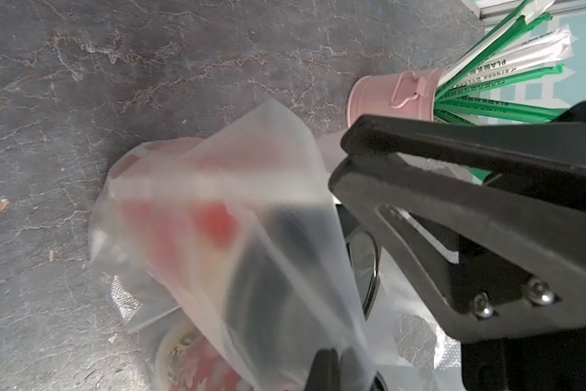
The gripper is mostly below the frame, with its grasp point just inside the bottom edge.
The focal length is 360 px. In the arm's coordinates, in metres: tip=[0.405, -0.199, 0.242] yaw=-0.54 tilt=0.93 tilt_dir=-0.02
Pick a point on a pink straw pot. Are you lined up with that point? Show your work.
Pink straw pot: pixel (399, 96)
Spot straight below the gripper: (81, 235)
Error right in the picture ≈ 0.271 m
Error up in the picture ≈ 0.103 m
Picture right, in the arm's axes = (cos(yaw), sin(yaw)) = (cos(-0.54), sin(-0.54)) = (0.858, -0.514)
Picture up, in the arm's axes = (-sin(yaw), cos(yaw)) = (0.514, 0.858)
Move = error right × picture right + error up × picture up = 0.271 × (0.858, -0.514) + 0.103 × (0.514, 0.858) = (0.285, -0.051) m
New position = tip + move = (0.405, -0.199) + (0.285, -0.051) = (0.690, -0.250) m
Distance to move = √(0.285² + (-0.051)²) = 0.290 m
Lined up (within 0.02 m)? 0.290 ≥ 0.02, so no
